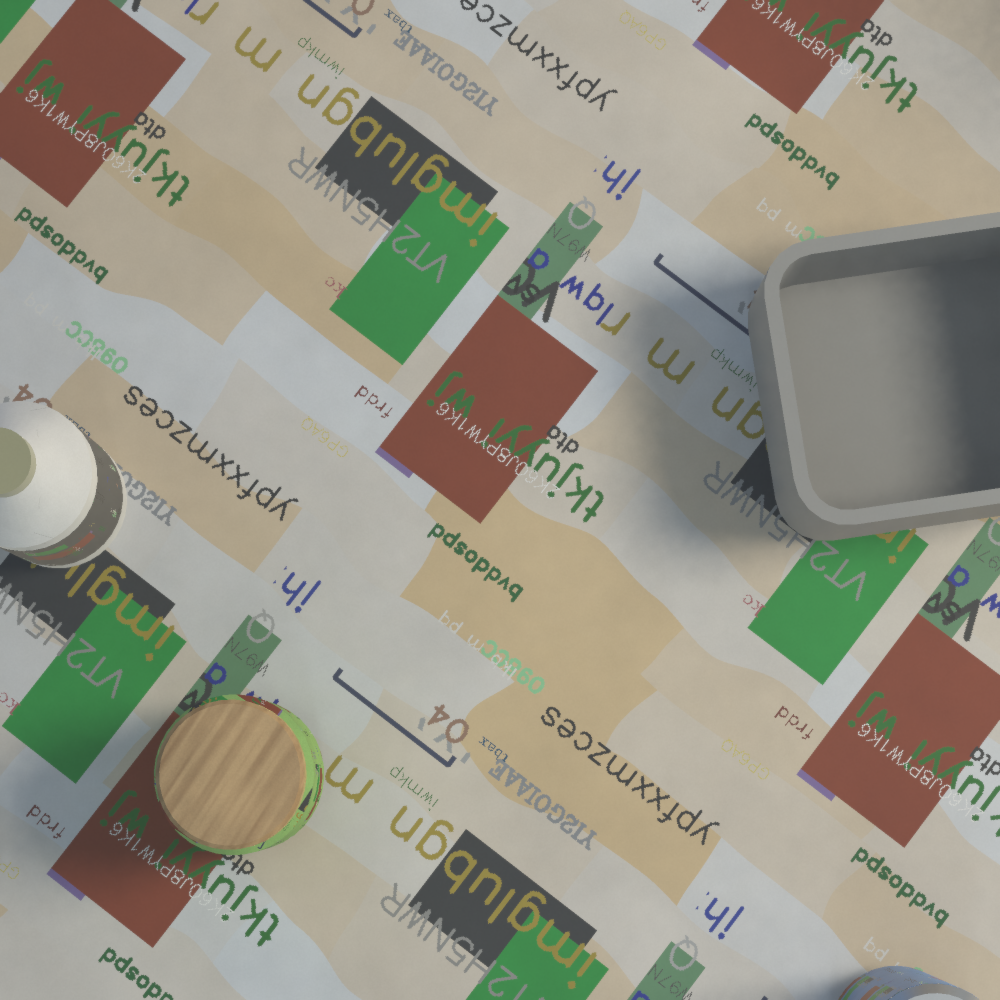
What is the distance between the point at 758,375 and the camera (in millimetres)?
1314

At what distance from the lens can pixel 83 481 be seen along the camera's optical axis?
1199 millimetres

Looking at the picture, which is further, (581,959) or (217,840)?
(581,959)

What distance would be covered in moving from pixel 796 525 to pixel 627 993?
247 millimetres

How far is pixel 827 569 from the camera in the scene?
4.317 feet

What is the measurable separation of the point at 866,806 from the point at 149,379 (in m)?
0.421

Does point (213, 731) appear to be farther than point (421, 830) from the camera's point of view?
No

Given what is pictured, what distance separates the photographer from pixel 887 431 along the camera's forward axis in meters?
1.320

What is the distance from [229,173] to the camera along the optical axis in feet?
4.387

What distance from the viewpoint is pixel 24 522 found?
1187 mm

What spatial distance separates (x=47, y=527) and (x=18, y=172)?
9.20 inches

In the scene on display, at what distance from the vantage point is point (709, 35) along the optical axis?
1346mm

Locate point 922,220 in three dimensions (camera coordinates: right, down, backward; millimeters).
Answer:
(217, -143, -1335)

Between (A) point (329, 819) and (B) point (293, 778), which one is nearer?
(B) point (293, 778)

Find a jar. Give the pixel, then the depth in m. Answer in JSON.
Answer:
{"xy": [238, 774], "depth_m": 1.204}

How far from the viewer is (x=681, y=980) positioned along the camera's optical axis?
129.4 cm

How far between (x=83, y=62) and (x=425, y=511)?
29.2 cm

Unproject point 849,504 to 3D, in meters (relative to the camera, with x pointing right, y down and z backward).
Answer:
(0.177, 0.002, -1.316)
